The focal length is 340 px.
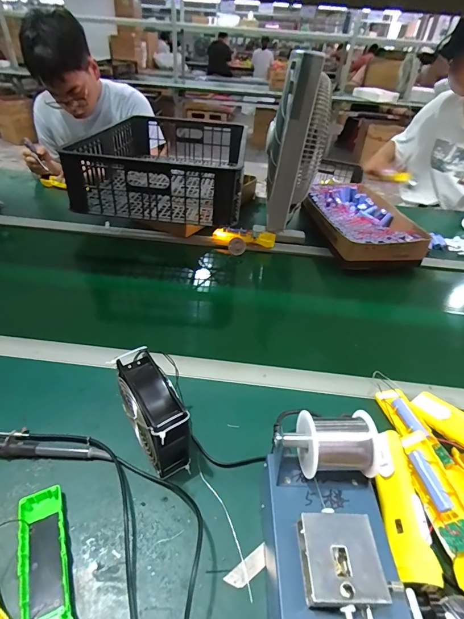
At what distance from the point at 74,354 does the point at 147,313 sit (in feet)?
1.310

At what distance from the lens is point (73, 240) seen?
91.8 cm

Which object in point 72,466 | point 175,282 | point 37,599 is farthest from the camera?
point 175,282

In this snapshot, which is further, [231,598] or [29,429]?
[29,429]

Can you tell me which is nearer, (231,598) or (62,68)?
(231,598)

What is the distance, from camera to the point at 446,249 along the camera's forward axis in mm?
915

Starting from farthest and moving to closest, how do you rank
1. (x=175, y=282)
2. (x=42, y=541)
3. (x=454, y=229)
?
(x=454, y=229)
(x=175, y=282)
(x=42, y=541)

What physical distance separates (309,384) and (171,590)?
1.070ft

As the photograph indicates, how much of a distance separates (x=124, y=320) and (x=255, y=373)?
0.549 metres

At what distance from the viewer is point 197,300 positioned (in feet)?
2.980

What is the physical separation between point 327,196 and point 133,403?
0.859 meters

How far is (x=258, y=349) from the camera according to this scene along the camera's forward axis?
1.015 meters

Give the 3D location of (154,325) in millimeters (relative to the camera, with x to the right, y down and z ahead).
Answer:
(-223, 47, 973)

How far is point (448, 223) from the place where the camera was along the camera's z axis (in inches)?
45.24

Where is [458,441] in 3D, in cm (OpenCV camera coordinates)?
(29.7, 17.2, 44.0)

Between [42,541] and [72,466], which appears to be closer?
[42,541]

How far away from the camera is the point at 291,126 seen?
2.356 ft

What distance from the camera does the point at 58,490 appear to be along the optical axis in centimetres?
39.1

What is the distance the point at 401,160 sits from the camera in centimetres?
129.7

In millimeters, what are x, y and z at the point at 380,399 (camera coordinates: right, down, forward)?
(229, 139, 519)

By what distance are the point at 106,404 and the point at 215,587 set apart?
264mm

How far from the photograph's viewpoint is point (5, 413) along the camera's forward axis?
47.0cm

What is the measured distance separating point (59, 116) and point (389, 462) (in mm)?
1321
